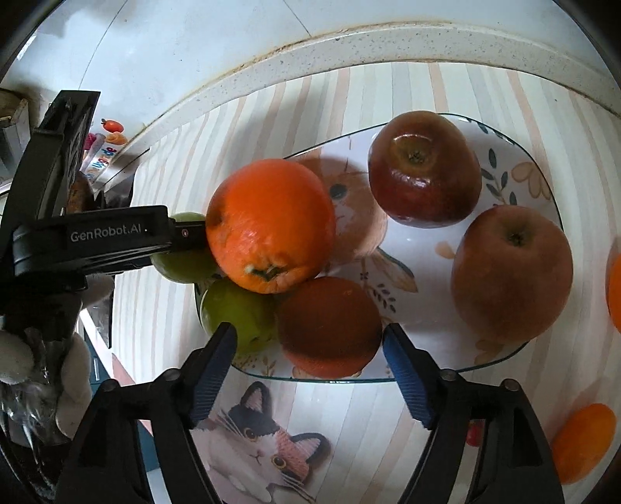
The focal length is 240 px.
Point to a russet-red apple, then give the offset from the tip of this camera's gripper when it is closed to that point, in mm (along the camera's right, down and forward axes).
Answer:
[512,271], offset (70, -34, -68)

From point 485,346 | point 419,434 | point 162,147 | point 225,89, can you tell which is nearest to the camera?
point 485,346

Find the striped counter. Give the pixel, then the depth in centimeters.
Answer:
(388, 446), 13.1 centimeters

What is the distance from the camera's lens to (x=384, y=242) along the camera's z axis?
0.497ft

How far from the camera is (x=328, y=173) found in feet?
0.557

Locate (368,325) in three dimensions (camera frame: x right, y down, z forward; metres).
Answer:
(0.027, 0.028, 0.106)

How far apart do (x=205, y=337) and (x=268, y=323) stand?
0.411ft

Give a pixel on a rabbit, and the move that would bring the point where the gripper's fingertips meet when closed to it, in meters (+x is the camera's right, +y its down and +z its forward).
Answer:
(354, 218), offset (0.031, -0.068, 0.033)

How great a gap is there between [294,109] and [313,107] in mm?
24

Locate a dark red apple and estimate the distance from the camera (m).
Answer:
(423, 169), 0.092 m

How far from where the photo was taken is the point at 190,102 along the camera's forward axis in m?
0.274

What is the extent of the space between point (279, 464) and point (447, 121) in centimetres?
28.8

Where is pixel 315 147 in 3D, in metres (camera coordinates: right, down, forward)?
(0.005, -0.086, 0.162)

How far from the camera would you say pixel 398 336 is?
96 millimetres

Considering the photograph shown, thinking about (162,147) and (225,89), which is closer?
(225,89)

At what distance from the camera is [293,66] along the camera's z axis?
207mm

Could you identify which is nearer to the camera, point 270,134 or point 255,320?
point 255,320

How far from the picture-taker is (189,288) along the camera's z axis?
24.7 cm

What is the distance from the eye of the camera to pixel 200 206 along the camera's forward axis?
0.856 ft

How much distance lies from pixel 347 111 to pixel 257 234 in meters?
0.160

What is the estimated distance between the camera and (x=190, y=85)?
247mm
